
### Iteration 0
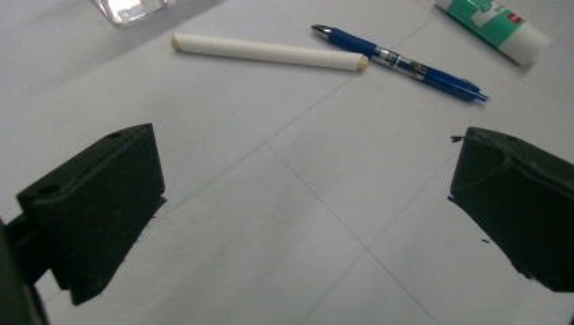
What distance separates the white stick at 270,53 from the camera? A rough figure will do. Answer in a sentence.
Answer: Along the camera's viewing axis, the white stick at 270,53 is 22 cm out.

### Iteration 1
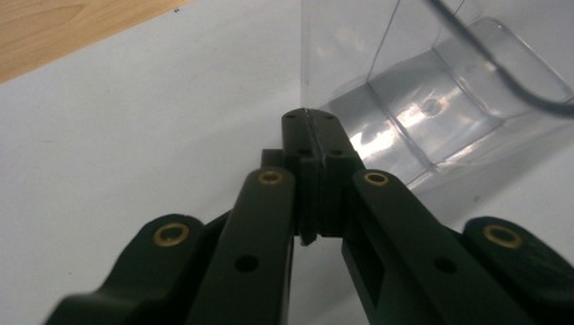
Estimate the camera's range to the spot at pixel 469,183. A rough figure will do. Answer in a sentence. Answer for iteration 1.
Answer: Measured from the camera, the spot at pixel 469,183 is 13 cm away.
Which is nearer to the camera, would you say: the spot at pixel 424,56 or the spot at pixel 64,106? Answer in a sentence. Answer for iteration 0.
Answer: The spot at pixel 424,56 and the spot at pixel 64,106 differ in depth, and the closer of them is the spot at pixel 64,106.

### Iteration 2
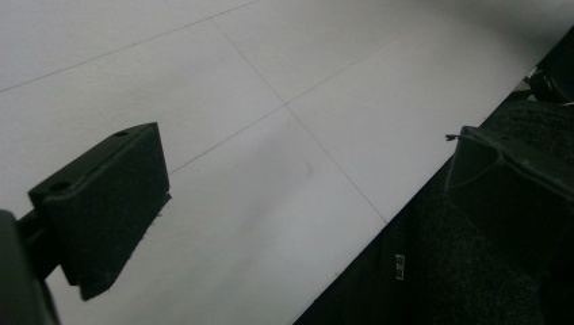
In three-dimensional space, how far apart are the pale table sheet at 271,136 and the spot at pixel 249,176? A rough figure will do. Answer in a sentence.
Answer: The segment joining the pale table sheet at 271,136 and the spot at pixel 249,176 has a length of 3 cm.
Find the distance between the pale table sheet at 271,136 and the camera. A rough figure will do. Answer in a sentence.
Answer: The pale table sheet at 271,136 appears at a camera distance of 20 cm.
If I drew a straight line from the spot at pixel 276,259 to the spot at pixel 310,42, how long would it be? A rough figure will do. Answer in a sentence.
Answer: Between the spot at pixel 276,259 and the spot at pixel 310,42, the distance is 17 cm.
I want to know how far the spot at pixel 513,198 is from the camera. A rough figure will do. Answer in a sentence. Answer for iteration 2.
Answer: The camera sees the spot at pixel 513,198 at a depth of 7 cm.
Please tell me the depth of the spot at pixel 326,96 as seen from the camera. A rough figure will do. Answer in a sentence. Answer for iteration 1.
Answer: In camera coordinates, the spot at pixel 326,96 has a depth of 15 cm.
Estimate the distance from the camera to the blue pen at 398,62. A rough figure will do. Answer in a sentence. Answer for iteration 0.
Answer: The blue pen at 398,62 has a depth from the camera of 23 cm.
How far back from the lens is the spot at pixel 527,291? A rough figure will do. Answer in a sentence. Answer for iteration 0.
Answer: Measured from the camera, the spot at pixel 527,291 is 17 cm away.
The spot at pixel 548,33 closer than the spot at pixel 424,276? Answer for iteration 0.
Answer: Nope
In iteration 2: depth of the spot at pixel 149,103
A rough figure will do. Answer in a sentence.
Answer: From the lens, the spot at pixel 149,103 is about 18 cm away.
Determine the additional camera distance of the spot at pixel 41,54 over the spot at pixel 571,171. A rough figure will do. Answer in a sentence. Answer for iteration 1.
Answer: With the spot at pixel 571,171 set to zero depth, the spot at pixel 41,54 sits at 6 cm.
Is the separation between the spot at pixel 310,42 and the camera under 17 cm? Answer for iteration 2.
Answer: Nope
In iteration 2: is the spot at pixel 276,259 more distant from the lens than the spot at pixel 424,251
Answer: Nope
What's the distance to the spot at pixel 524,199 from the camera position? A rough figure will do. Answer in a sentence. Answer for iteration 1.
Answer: Relative to the camera, the spot at pixel 524,199 sits at a depth of 13 cm.
